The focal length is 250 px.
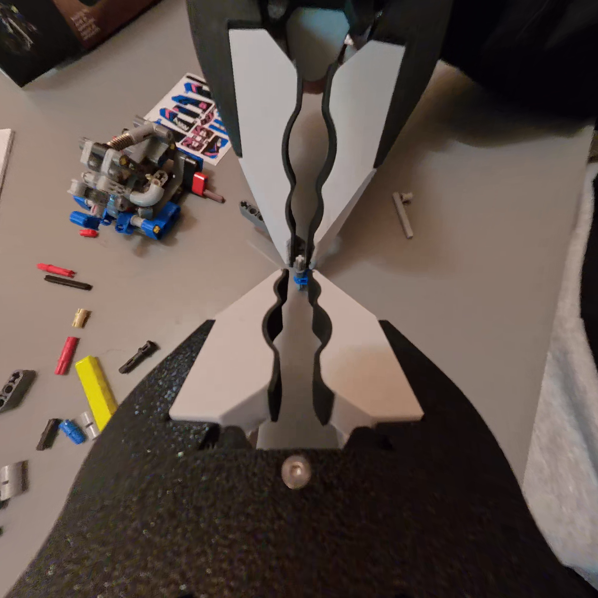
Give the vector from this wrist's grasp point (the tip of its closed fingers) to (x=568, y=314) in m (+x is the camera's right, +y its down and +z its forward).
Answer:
(0.227, 0.027, 0.058)

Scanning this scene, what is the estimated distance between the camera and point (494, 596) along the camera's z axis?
37 mm

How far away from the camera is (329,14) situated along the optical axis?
0.325ft

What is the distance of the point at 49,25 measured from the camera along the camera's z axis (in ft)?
0.71

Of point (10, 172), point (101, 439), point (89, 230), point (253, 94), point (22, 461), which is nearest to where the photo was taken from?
point (101, 439)

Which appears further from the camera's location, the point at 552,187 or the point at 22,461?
the point at 552,187

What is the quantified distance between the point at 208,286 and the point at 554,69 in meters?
0.29

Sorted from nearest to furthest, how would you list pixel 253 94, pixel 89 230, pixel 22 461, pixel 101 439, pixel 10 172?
pixel 101 439
pixel 253 94
pixel 22 461
pixel 89 230
pixel 10 172

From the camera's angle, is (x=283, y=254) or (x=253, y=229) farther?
(x=253, y=229)

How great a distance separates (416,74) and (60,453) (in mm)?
259

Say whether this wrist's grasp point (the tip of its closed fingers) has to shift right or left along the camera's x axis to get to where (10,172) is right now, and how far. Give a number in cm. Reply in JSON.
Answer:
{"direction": "left", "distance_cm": 23.4}

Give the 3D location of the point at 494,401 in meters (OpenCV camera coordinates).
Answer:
(0.120, 0.063, 0.154)

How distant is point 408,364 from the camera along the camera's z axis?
0.08 m

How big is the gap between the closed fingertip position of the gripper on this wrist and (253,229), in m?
0.06

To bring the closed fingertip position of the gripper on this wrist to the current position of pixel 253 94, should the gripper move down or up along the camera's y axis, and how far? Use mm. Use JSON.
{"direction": "up", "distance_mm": 67}

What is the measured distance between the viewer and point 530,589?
3.7 cm

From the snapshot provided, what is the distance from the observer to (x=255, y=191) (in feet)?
0.40

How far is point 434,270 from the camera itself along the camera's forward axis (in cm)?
18.0

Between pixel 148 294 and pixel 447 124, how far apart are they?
28.2 centimetres

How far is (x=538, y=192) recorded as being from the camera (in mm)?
199

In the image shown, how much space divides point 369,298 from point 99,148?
0.602 feet

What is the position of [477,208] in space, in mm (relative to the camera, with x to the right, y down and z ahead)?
(139, -70, 195)

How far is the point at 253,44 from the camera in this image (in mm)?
92

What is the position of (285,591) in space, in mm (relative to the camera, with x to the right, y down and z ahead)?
(-2, 43, 37)

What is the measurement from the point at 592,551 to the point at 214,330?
0.34 meters

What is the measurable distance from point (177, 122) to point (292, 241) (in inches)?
7.13

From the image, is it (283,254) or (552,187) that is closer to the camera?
(283,254)
